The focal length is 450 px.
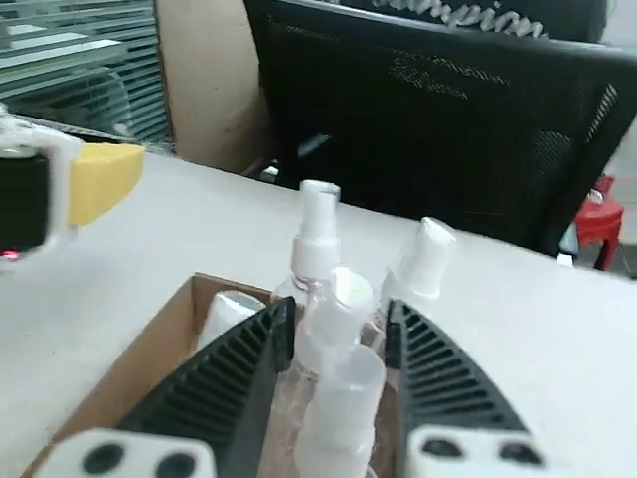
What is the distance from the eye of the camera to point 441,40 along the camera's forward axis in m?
0.504

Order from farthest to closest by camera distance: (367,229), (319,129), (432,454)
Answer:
(319,129)
(367,229)
(432,454)

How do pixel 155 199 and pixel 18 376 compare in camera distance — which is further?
pixel 155 199

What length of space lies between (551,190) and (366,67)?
1.017 feet

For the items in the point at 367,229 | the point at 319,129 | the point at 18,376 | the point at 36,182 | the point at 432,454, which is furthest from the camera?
the point at 319,129

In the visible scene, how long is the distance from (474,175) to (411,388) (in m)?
0.609

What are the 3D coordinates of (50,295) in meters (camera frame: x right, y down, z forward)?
(-0.220, 0.044, 0.358)

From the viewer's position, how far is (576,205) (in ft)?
2.072

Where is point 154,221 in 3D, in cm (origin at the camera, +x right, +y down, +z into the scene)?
(-17.7, -1.9, 46.2)

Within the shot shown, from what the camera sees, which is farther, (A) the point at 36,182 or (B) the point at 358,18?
(B) the point at 358,18

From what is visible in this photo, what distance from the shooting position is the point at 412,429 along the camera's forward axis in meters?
0.079

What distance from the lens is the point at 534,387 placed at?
1.111 ft

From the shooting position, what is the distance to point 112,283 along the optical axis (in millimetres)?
379

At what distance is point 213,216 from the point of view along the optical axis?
0.482 m

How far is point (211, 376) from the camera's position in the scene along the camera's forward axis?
0.098 metres

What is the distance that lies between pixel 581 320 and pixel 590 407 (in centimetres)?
9.9

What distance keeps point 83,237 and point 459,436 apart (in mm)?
431

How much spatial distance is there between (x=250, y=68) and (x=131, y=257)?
1.545m

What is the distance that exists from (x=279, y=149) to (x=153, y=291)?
47.1 cm

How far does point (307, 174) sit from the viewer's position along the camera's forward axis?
0.790 m

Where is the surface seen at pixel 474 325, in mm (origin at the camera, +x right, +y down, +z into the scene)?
(126, 73, 386)

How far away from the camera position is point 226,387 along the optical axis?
0.096 metres

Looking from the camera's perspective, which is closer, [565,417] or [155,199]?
[565,417]
